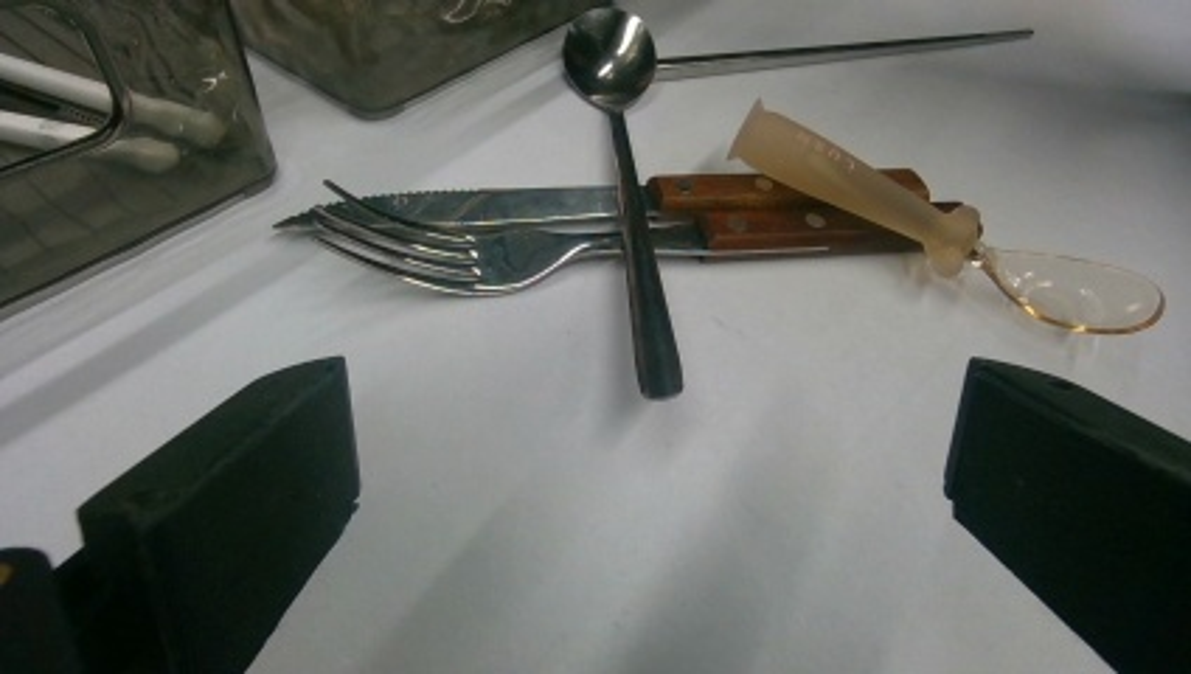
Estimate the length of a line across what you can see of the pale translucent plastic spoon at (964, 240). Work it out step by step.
Physical size: about 12.8 cm
Endpoints: (736, 136), (1150, 325)
Size in pixels = sqrt((1150 - 736)^2 + (325 - 136)^2) = 455 px
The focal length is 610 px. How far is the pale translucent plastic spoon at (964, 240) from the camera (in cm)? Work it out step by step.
Distance = focal length * physical size / size in pixels = 610 * 12.8 / 455 = 17.2 cm
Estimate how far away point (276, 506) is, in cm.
6.6
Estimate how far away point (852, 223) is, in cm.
18.9
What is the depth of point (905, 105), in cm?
26.2
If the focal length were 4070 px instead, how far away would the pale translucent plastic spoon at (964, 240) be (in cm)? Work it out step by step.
Distance = focal length * physical size / size in pixels = 4070 * 12.8 / 455 = 114.5 cm
